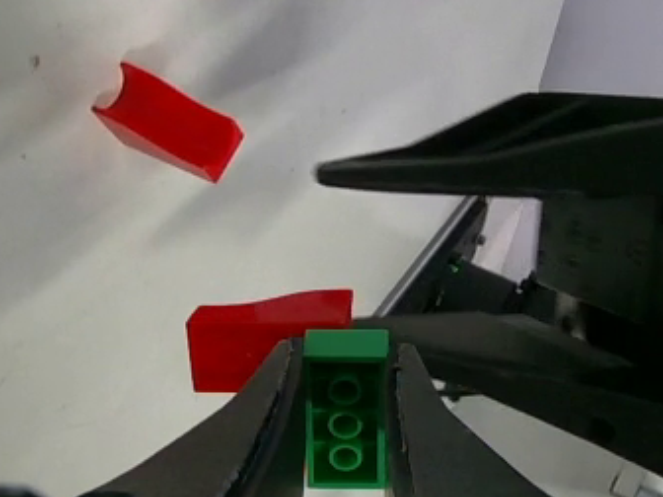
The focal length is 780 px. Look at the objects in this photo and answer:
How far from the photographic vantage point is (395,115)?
1.340 feet

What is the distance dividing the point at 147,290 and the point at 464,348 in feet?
0.367

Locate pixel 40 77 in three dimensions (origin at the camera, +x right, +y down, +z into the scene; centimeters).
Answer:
(-6.6, -3.9, 18.0)

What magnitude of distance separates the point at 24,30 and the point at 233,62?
0.086 meters

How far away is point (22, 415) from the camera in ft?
0.733

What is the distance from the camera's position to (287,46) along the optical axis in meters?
0.277

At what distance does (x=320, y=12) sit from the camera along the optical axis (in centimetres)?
28.8

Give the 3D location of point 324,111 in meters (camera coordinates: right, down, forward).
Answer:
(-0.002, -0.057, 0.326)

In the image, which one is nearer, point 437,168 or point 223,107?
point 437,168

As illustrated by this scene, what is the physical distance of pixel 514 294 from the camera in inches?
23.77

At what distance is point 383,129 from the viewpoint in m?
0.401

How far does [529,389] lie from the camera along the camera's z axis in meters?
0.189

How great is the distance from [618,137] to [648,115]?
2.6cm

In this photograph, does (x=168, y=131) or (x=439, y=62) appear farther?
(x=439, y=62)

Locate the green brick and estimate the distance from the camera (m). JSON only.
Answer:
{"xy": [346, 426], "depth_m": 0.147}

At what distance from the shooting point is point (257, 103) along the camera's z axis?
0.274m

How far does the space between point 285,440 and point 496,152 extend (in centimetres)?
10.9

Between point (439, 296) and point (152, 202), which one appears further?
point (439, 296)
